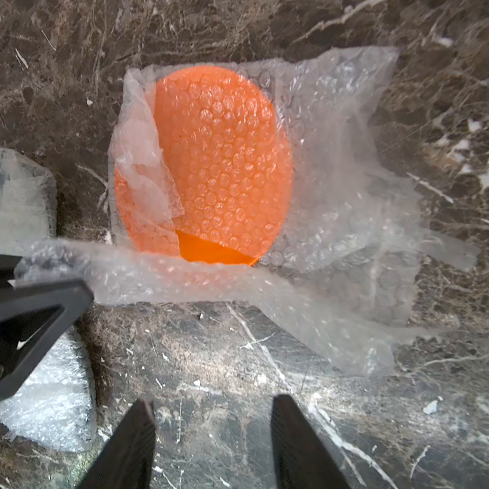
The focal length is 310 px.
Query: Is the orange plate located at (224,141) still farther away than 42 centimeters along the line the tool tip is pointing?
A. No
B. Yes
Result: A. No
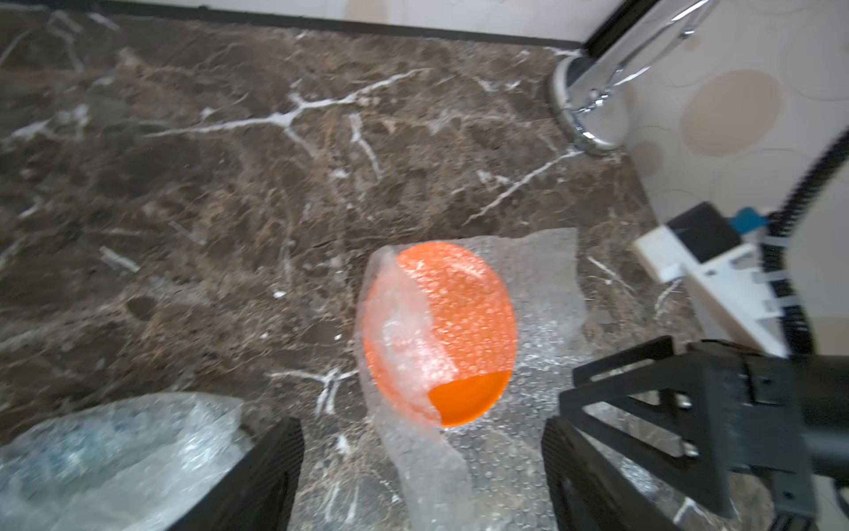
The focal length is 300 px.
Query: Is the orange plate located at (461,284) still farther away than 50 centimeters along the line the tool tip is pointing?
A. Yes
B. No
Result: B. No
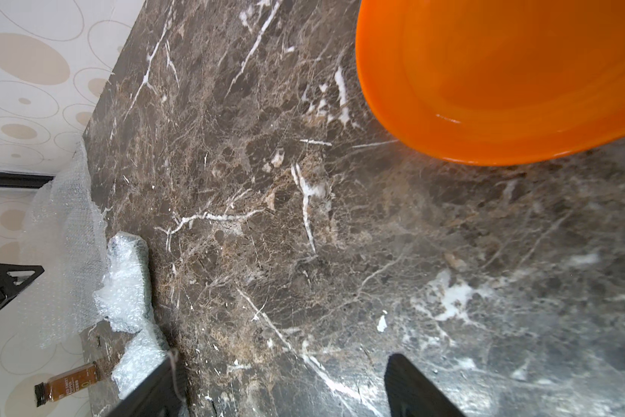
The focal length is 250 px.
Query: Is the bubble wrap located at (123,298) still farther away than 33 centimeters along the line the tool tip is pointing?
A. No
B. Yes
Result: A. No
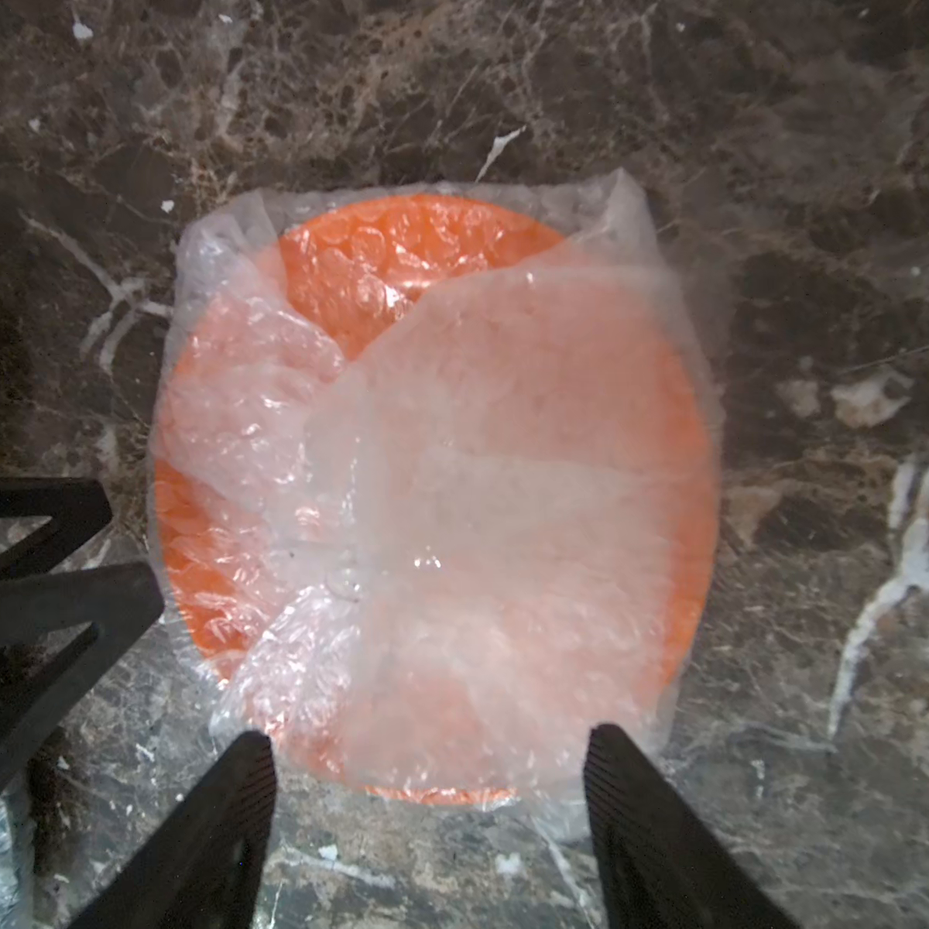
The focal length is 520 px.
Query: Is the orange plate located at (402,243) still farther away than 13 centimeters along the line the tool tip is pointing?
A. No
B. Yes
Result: A. No
